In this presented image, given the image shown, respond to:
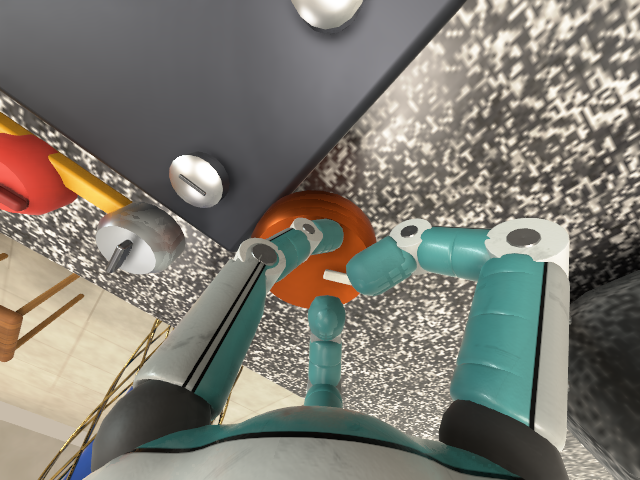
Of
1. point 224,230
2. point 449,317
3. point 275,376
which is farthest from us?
point 275,376

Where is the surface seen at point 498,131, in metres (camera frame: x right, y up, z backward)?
(0.163, 0.099, -0.216)

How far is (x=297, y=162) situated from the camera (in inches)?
5.91

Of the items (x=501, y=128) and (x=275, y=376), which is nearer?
(x=501, y=128)

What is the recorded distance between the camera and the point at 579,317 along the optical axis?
0.809ft

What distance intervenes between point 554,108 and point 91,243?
1.833 ft

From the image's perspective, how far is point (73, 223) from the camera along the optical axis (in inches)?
12.71

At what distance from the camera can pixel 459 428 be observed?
1.71 inches

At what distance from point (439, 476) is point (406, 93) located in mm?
247

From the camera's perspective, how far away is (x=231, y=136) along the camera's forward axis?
0.146m

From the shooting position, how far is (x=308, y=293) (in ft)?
0.570

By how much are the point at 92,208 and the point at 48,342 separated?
3100 mm

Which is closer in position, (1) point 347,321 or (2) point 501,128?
(2) point 501,128

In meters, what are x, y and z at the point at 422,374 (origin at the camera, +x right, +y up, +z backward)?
(0.185, -0.243, -0.427)

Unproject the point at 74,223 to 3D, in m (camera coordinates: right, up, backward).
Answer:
(-0.335, 0.023, -0.323)

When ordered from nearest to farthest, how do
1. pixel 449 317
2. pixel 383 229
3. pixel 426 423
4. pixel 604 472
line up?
pixel 383 229, pixel 449 317, pixel 426 423, pixel 604 472

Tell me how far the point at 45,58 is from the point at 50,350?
3460 millimetres

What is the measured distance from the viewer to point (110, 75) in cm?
13.5

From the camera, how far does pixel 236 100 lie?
135 mm

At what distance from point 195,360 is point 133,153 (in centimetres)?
16.8

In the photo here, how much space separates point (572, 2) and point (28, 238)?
65.5cm

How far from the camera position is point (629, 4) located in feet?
0.550

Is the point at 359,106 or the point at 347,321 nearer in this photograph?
the point at 359,106
